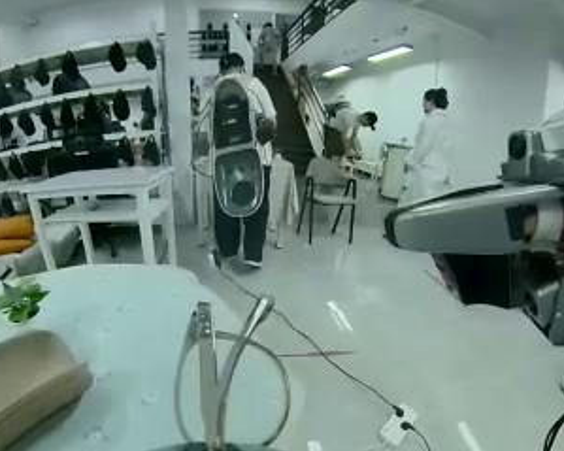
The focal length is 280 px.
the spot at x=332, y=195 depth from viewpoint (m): 2.88
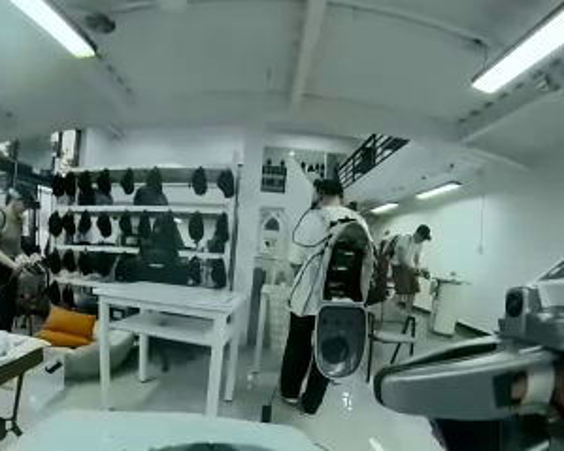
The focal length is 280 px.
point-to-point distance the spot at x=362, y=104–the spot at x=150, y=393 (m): 3.54
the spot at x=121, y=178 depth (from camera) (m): 2.52
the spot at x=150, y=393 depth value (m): 1.54
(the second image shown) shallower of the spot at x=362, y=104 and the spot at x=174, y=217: spot at x=174, y=217
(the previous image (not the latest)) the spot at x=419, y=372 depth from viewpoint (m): 1.32
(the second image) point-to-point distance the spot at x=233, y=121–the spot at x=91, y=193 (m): 1.73
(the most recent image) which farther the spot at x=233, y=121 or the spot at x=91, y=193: spot at x=233, y=121
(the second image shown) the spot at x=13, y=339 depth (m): 0.69
